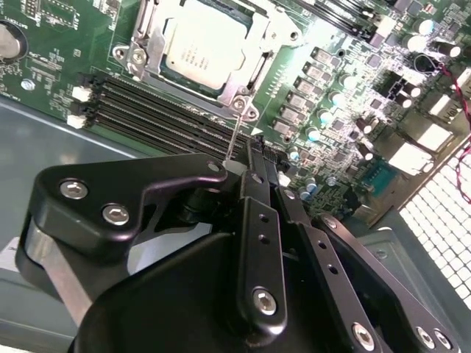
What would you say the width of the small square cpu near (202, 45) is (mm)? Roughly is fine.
43 millimetres

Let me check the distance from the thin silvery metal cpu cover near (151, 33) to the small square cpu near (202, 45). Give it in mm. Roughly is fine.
31 millimetres

